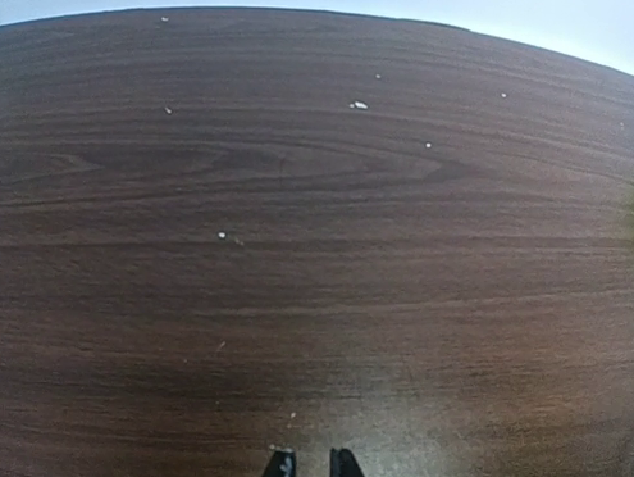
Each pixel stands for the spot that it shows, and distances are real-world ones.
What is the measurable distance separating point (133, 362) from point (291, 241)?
90 mm

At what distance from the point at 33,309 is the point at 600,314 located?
0.28 m

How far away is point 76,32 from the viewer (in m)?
0.33

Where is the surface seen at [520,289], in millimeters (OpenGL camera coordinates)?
(103, -25, -201)

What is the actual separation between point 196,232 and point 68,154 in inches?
4.14

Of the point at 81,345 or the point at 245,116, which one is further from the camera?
the point at 245,116

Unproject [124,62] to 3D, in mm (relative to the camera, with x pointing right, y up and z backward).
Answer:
(-149, 138, -294)

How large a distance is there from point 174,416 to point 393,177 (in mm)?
168

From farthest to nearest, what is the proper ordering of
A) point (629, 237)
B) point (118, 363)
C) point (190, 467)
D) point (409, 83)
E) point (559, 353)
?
point (409, 83) → point (629, 237) → point (559, 353) → point (118, 363) → point (190, 467)

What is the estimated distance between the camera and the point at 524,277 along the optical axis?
0.675ft

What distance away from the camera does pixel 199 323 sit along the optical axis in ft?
0.56

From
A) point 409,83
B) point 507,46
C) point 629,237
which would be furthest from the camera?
point 507,46

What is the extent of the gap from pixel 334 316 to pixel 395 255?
46 millimetres

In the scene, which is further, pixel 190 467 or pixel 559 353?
pixel 559 353

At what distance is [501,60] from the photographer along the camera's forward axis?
1.227 feet

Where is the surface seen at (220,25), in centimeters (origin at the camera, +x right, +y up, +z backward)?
(-8.5, 19.0, -34.6)

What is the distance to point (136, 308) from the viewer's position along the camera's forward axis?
0.558 ft

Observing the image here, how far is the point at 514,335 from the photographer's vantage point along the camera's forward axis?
0.603 ft

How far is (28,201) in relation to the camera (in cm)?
19.8

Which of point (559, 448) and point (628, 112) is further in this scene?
point (628, 112)

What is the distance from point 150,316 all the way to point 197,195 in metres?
0.07

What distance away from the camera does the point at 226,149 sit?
23.9 cm

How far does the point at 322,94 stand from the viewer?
0.29m
